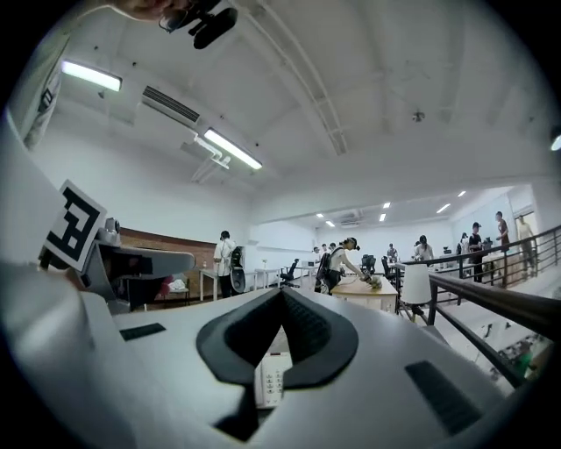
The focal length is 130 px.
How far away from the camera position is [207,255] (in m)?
3.089

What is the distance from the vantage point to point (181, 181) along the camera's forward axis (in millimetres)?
2613

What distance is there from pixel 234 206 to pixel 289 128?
2.562m

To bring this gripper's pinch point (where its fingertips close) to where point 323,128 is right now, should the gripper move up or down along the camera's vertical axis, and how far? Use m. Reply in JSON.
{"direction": "up", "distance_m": 1.805}

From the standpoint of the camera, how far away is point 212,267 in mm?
3156

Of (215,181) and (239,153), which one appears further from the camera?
(215,181)

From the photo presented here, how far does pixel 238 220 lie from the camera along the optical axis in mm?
3872

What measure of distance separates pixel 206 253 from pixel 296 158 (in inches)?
129.56

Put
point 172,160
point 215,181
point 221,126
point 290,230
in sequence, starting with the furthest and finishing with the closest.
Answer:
point 290,230 → point 215,181 → point 172,160 → point 221,126

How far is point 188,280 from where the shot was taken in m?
2.333

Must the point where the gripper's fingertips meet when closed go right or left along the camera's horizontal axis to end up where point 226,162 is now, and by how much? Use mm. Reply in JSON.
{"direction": "left", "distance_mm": 1019}

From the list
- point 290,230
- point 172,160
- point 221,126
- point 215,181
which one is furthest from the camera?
point 290,230

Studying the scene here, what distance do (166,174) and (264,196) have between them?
2.643 m

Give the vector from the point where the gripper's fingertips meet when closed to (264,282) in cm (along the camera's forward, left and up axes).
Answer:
(383.4, 52.2, -181.0)

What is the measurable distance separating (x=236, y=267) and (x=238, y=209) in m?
1.953

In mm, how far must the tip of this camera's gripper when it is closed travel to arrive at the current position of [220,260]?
2711

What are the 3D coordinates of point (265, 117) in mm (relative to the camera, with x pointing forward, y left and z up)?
(2010, 288, 1924)

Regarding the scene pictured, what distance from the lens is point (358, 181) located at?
244.8cm

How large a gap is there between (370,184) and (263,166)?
7.879ft

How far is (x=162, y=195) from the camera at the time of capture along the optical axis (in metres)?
2.268

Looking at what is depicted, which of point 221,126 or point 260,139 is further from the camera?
point 260,139

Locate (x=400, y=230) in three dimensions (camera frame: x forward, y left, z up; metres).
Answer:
(4.814, -5.388, -0.303)

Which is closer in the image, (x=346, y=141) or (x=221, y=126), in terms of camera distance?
(x=221, y=126)

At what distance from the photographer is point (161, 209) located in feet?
7.384

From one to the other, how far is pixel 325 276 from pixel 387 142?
302.8 cm

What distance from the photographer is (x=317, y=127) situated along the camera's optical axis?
2070 millimetres

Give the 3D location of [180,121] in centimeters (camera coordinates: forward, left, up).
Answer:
(135.4, 146.5, 148.3)
